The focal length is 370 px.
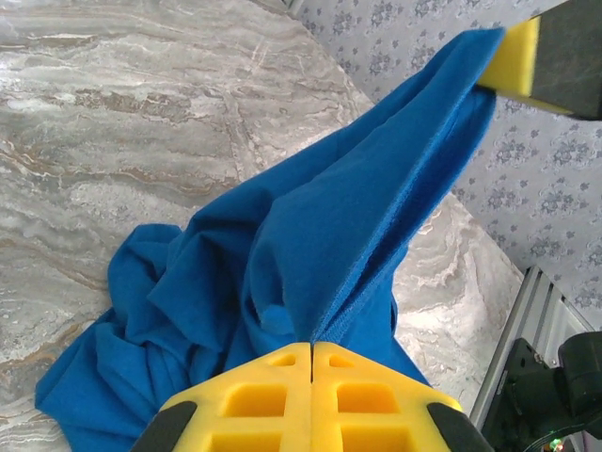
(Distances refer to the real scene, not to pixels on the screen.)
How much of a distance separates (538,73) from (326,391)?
182 millimetres

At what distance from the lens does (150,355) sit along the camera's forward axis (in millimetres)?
231

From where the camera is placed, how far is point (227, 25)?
56.9 centimetres

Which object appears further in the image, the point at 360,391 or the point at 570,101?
the point at 570,101

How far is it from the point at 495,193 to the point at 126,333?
2.151 feet

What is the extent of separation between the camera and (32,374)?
232mm

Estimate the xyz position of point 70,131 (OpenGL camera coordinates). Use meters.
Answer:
(-0.217, 0.088, -0.336)

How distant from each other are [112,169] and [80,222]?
0.207 feet

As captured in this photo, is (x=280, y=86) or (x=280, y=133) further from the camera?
(x=280, y=86)

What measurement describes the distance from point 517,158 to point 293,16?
49.2cm

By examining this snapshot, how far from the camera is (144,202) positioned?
337 millimetres

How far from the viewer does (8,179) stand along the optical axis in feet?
0.94

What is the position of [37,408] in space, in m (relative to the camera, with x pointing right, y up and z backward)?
(-0.161, -0.109, -0.220)

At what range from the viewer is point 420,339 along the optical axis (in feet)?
1.39

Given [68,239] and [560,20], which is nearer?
[560,20]

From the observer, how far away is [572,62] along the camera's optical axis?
16.8cm

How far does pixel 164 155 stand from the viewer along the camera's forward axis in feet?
1.24

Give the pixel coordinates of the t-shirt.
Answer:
[282,264]
